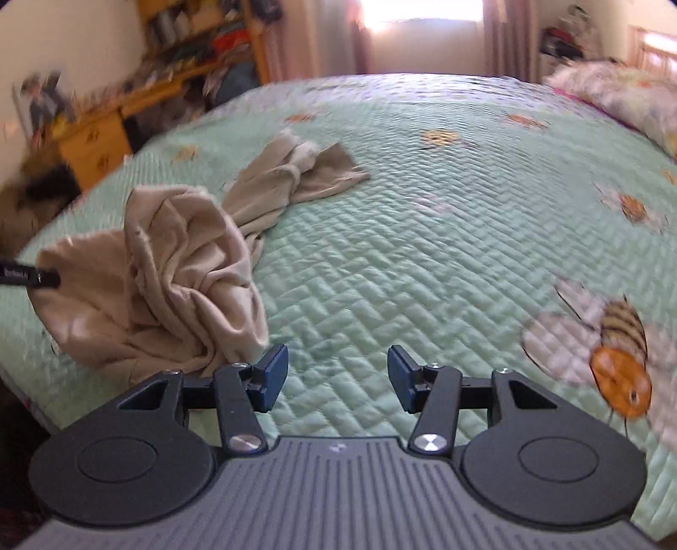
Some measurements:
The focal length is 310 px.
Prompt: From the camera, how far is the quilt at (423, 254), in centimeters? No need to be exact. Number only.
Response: 28

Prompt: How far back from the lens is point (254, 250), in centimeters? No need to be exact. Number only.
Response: 31

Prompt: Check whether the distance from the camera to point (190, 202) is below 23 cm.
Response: Yes

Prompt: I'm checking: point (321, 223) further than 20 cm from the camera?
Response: Yes

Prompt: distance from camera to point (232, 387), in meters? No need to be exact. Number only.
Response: 0.08

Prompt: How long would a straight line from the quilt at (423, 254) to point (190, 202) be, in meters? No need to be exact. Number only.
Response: 0.20

